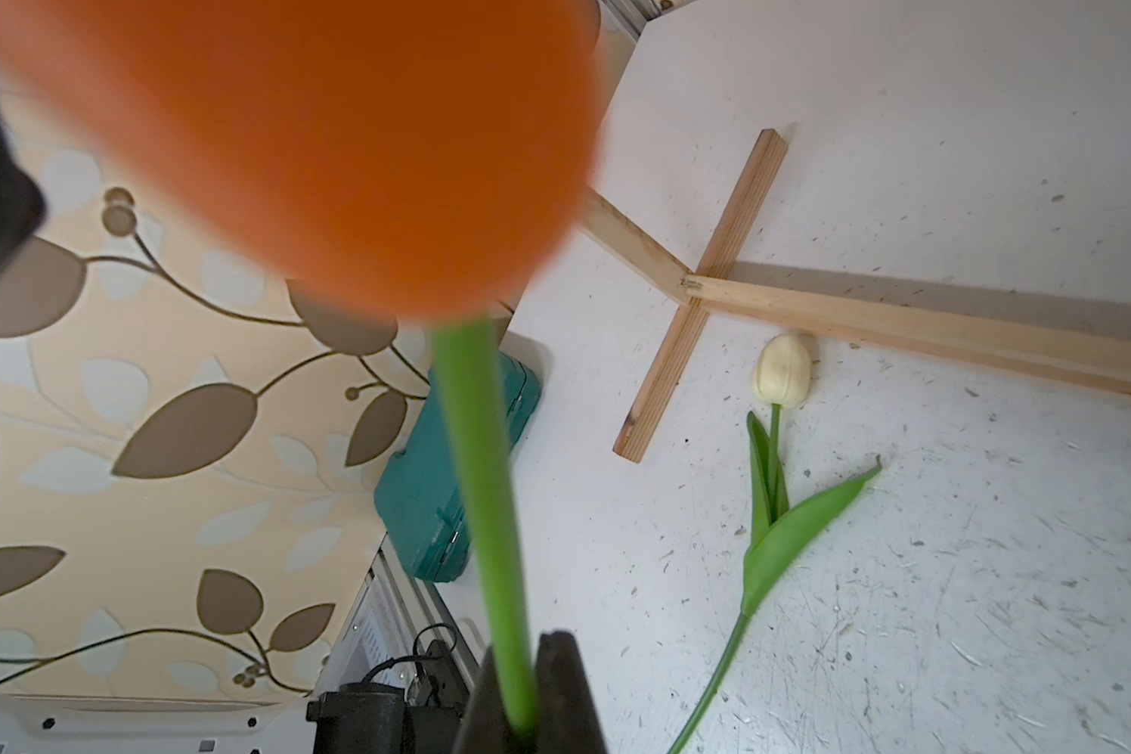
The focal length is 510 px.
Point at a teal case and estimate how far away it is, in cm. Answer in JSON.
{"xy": [416, 494], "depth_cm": 58.1}
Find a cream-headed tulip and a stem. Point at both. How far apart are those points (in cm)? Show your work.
Cream-headed tulip: at (785, 365), depth ≈ 31.4 cm
Stem: at (745, 617), depth ≈ 30.7 cm
Offset across the image ≈ 14.5 cm
Depth offset = 31.4 − 30.7 = 0.7 cm
Straight-line distance = √(offset across the image² + depth offset²) = √(14.5² + 0.7²) = 14.5 cm
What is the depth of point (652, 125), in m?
0.556
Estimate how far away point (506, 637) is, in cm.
6.7
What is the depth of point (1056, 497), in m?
0.227
